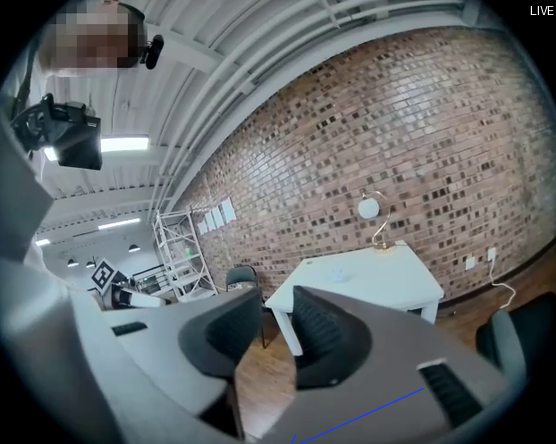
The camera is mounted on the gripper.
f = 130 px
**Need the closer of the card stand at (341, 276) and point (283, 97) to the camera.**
The card stand at (341, 276), I think.

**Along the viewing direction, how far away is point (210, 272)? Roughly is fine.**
About 2.4m from the camera.

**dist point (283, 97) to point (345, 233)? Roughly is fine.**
1.4m or so.

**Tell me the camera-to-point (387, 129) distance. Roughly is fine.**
It's about 0.7m away.

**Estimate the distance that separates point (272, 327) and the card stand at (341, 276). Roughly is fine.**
Roughly 1.3m in a straight line.

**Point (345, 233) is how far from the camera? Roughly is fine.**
Point (345, 233) sits about 1.0m away.

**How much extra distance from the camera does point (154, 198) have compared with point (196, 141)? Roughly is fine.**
1.1m farther.

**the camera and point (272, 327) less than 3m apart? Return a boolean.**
true

